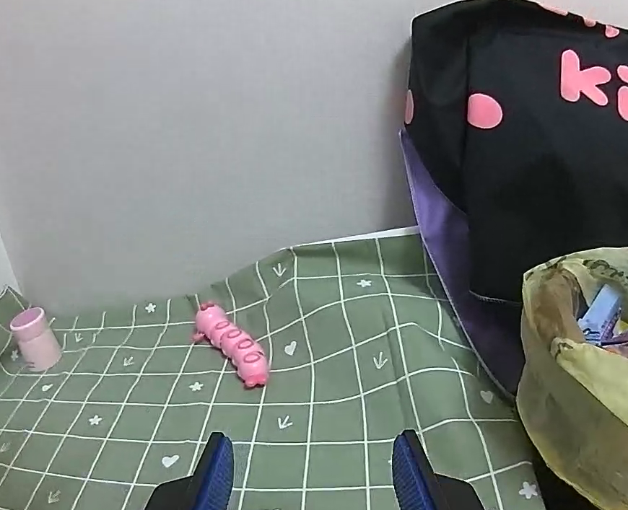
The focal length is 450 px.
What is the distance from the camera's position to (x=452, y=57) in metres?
0.397

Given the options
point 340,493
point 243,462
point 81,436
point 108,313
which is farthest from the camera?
point 108,313

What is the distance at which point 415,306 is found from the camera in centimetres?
41.6

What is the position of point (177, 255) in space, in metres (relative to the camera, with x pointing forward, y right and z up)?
(0.541, -0.169, 0.002)

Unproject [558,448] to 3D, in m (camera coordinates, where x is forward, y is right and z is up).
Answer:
(0.236, 0.159, -0.117)

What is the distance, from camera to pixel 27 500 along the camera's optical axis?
285 mm

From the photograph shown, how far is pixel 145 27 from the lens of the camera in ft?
1.424

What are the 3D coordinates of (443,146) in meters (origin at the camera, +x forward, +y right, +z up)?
(0.401, 0.120, 0.105)

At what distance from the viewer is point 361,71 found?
0.452 m

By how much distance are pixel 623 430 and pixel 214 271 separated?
46.9 centimetres

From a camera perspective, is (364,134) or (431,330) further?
(364,134)

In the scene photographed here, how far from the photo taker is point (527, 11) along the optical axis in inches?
14.73

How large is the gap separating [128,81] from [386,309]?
1.248ft

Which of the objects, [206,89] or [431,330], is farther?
[206,89]

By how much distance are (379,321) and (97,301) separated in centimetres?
39.6

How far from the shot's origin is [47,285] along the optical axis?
56.0 centimetres

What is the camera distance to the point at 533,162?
1.179 ft

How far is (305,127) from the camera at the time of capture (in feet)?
1.569

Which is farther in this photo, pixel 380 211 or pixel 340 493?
pixel 380 211

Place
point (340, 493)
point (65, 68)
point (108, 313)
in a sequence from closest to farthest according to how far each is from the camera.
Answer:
point (340, 493) → point (65, 68) → point (108, 313)

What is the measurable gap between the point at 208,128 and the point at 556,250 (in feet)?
1.239

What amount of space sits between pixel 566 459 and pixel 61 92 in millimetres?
615

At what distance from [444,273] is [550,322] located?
0.534ft
